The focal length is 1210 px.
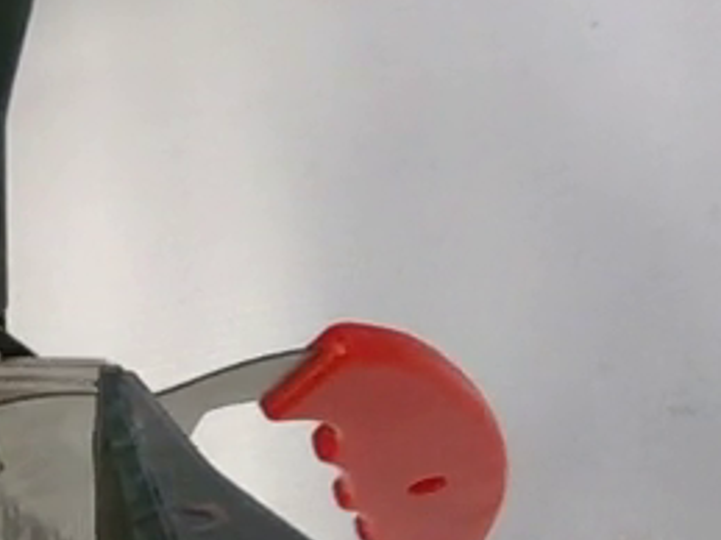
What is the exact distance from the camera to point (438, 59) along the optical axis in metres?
0.469

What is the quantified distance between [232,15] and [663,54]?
164 mm

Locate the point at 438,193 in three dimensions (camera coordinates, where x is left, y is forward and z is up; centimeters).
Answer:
(-2.5, 44.6, 2.7)

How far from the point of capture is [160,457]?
0.111 m

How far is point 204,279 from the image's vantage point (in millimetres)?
455

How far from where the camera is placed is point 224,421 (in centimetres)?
42.8

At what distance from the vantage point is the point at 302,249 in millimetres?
450

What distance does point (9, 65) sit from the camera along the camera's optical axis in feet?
0.373

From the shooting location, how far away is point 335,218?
45.2 centimetres

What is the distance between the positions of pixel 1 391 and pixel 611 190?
312mm

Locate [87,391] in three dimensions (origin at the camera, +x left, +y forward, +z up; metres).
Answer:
(0.035, 0.153, -0.016)

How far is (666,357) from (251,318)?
0.136m

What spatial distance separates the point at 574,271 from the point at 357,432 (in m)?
0.246

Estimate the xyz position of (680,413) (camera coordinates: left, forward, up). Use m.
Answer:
(-0.092, 0.398, -0.043)

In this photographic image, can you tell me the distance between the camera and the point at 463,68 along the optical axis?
1.524 feet

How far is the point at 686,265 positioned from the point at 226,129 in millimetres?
173

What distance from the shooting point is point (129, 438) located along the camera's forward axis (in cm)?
11.5
